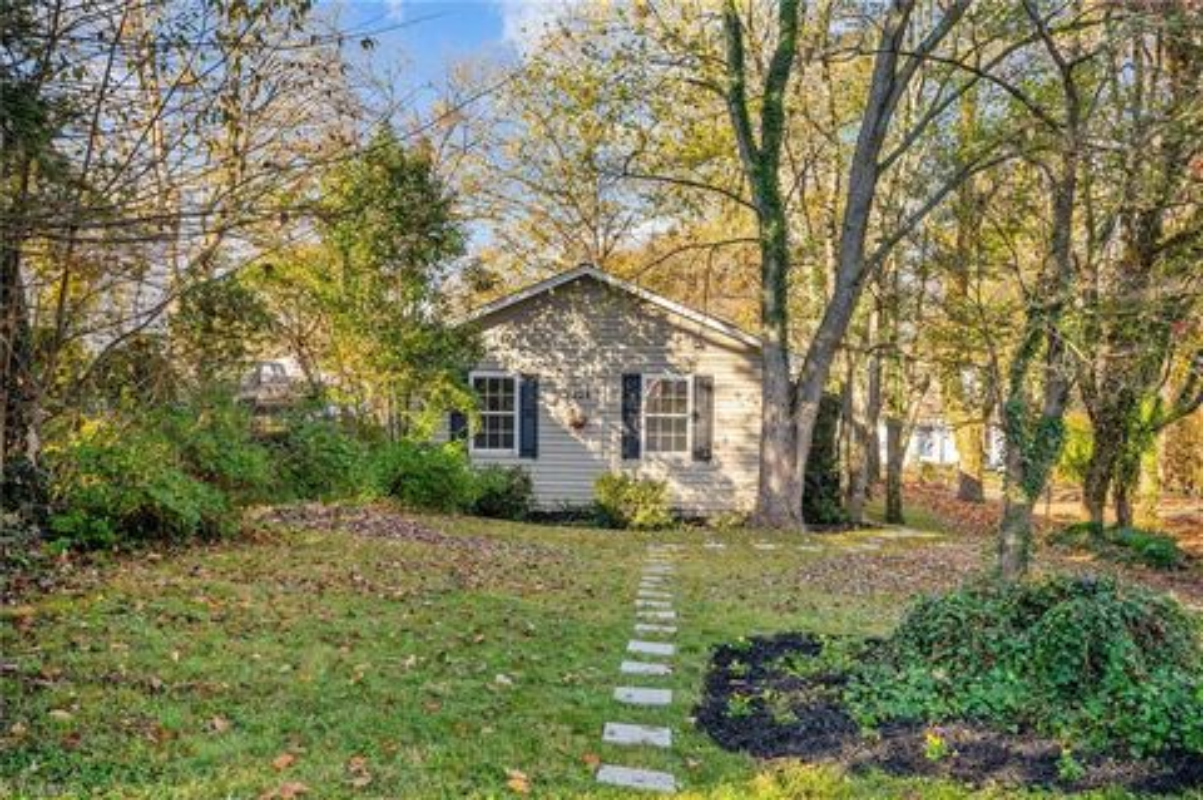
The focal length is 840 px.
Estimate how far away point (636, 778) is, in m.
3.40
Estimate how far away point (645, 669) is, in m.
4.90
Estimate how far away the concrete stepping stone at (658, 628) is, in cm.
589.8
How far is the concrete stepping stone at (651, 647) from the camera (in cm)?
537.1
